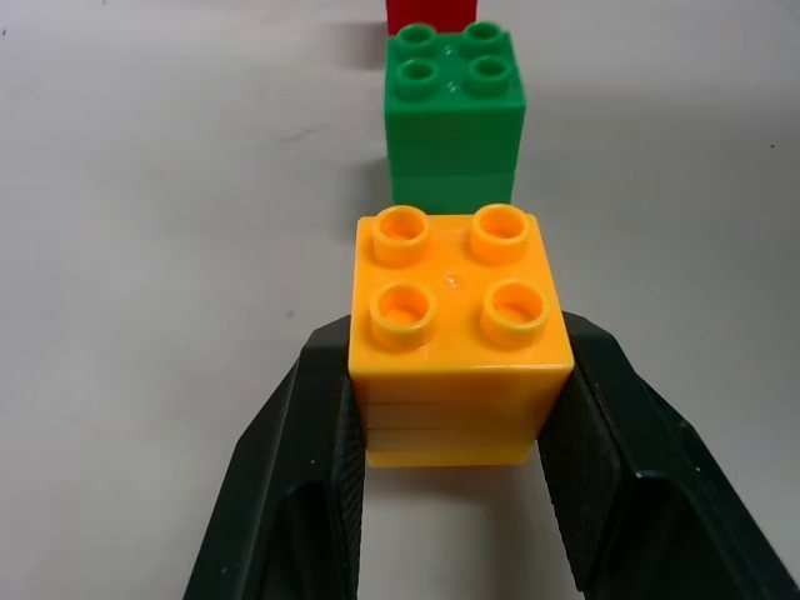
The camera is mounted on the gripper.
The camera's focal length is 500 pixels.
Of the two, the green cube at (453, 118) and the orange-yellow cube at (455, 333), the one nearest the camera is the orange-yellow cube.
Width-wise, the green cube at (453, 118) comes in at 3.2 centimetres.
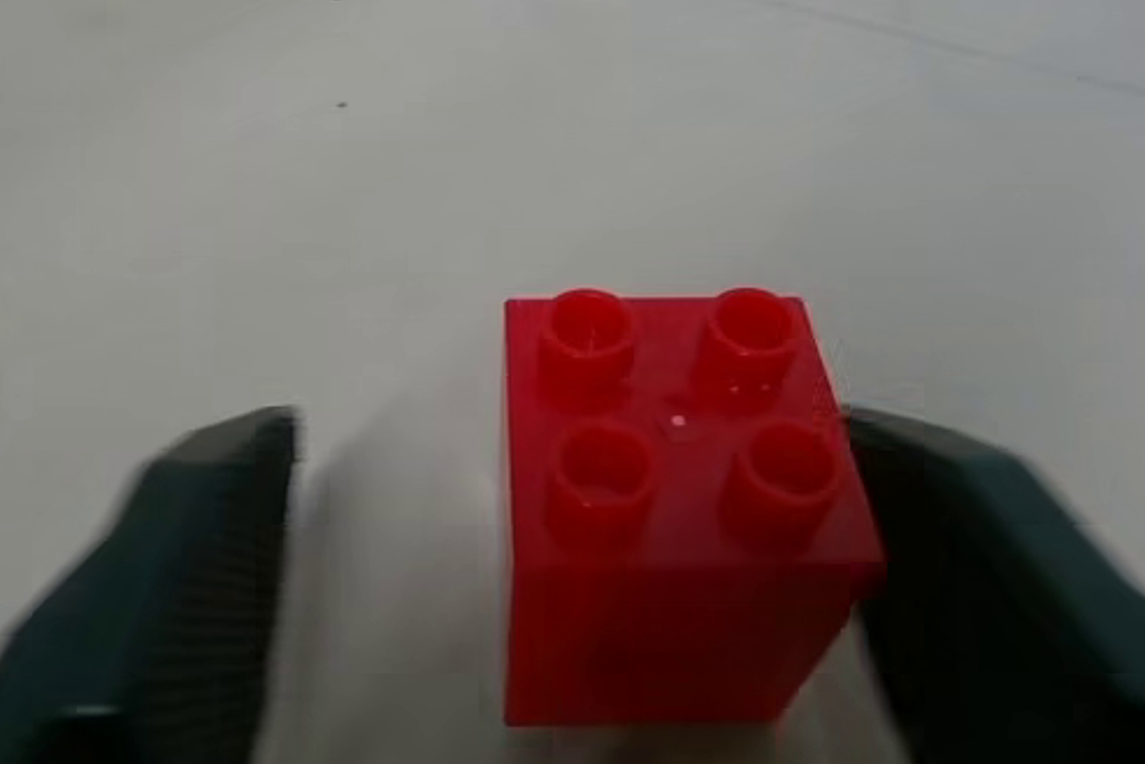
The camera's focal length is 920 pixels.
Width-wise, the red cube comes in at 3.0 centimetres.
